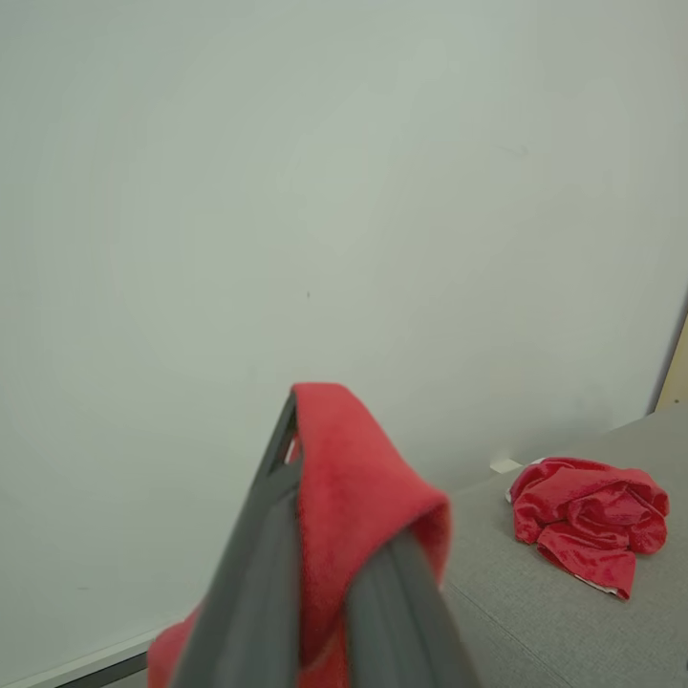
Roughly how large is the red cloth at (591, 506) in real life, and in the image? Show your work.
Actual span ≈ 13.2 cm
Edge pixels: (561, 567), (612, 466)
Span in pixels = √((612 - 561)² + (567 - 466)²) = 113 px
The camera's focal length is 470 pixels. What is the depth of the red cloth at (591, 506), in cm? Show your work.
Distance from the camera = focal length × actual span / span in pixels = 470 × 13.2 / 113 = 54.9 cm
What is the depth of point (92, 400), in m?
0.57
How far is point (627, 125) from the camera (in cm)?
96.7
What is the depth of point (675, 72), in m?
0.99
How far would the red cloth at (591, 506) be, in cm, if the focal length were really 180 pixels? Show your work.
Distance from the camera = focal length × actual span / span in pixels = 180 × 13.2 / 113 = 21.0 cm
